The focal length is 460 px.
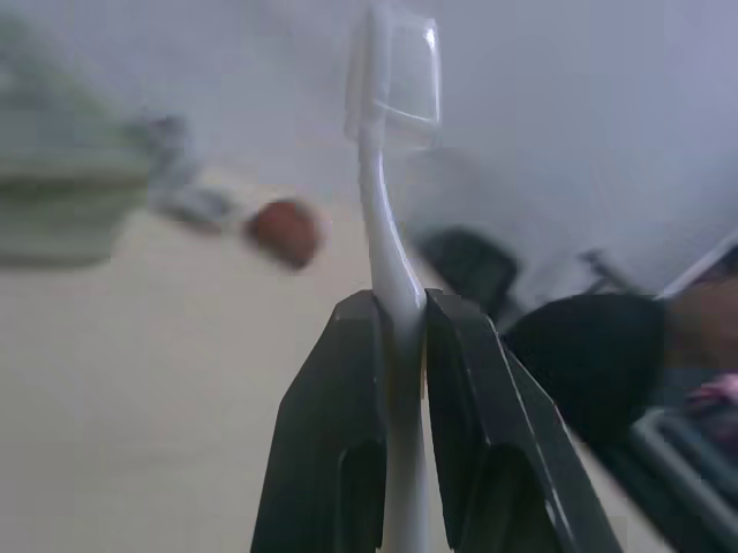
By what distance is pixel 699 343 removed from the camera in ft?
2.77

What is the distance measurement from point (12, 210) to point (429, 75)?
247mm

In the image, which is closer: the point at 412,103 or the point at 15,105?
the point at 412,103

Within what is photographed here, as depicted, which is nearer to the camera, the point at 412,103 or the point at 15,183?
the point at 412,103

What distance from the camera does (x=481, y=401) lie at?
6.1cm

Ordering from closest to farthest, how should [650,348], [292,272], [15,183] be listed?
[15,183] → [292,272] → [650,348]

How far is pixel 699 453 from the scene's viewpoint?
2.879 ft

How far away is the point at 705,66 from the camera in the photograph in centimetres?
82.5

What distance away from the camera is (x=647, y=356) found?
2.742 ft

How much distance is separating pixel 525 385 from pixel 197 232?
32.8 centimetres

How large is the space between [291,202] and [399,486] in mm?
369

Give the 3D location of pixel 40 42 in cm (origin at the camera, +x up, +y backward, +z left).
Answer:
(16.6, -31.3, 22.9)

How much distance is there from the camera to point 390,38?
0.423ft

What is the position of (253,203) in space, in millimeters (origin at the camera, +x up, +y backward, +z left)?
(72, -433, 110)

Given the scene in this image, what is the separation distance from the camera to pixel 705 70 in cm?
83.1

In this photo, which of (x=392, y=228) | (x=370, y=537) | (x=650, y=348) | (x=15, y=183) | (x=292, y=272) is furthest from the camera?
(x=650, y=348)

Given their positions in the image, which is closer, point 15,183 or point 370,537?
point 370,537

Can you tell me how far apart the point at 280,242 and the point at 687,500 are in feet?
2.94

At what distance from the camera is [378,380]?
6.4 cm

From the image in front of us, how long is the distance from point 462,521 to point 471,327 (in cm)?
2.9

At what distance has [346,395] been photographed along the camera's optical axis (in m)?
0.06

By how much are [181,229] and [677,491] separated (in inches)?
37.78

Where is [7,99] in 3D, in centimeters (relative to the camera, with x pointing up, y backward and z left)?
(10.0, -25.0, 20.2)
